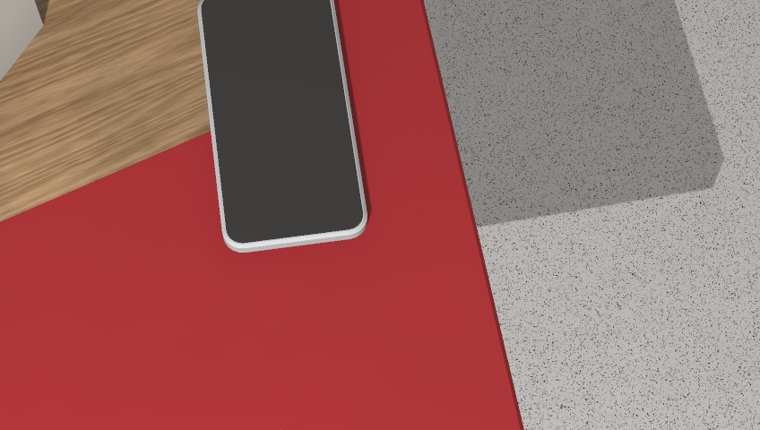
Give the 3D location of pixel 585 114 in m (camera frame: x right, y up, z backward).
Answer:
(0.229, 0.112, -1.725)

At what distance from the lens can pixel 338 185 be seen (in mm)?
732

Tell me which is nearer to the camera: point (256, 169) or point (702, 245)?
point (256, 169)

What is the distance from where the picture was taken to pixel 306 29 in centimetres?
76.8

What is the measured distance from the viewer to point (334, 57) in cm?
76.1

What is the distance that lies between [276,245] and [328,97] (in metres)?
0.08

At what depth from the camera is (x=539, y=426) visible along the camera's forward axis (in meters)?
1.57

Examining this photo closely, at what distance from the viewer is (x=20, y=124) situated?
75.3 centimetres

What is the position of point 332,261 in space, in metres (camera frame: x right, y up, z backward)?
(-0.022, -0.022, -0.725)

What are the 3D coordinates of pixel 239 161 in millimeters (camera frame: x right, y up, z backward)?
(-67, 25, -737)

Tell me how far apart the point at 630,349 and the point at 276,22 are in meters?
0.93

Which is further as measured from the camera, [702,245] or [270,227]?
[702,245]

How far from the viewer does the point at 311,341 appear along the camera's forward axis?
0.71m

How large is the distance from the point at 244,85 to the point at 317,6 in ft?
0.19

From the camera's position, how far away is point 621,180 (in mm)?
1691

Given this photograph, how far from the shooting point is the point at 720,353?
5.272 feet

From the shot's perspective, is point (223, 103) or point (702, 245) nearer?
point (223, 103)

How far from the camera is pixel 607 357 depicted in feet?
5.26

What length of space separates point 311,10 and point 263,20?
0.02m

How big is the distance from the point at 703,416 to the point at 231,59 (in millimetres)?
954

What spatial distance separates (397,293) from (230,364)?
3.29 inches
